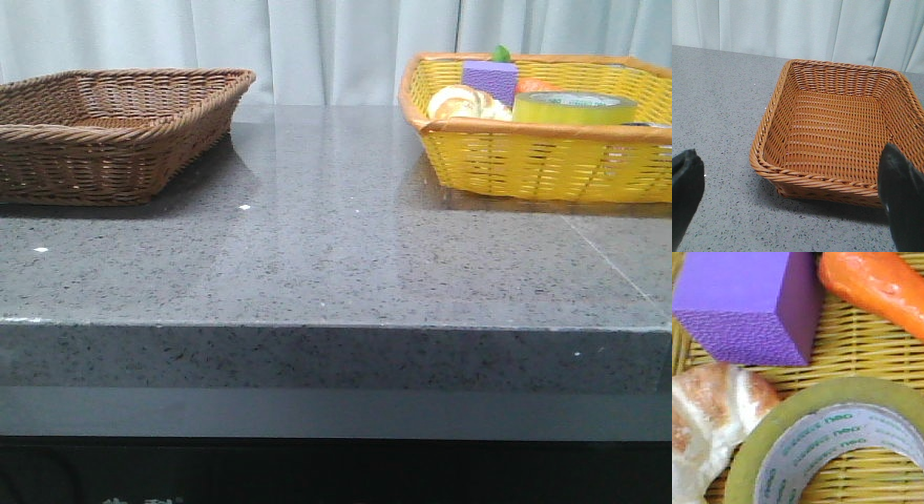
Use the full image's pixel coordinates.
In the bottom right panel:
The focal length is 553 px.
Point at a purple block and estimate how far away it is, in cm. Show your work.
Location: (745, 292)
Edges: (673, 292), (820, 292)
Size in the image = 820 - 673 = 147 px
Physical size: about 8.2 cm
Depth = focal length * physical size / size in the image = 553 * 8.2 / 147 = 30.8 cm
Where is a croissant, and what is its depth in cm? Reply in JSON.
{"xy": [673, 442], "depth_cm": 27.7}
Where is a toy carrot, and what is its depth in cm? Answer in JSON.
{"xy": [914, 297], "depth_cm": 29.8}
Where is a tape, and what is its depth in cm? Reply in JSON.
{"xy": [853, 499], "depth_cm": 29.7}
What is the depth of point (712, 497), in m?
0.307
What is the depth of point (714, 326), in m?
0.297
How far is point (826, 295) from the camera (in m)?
0.347
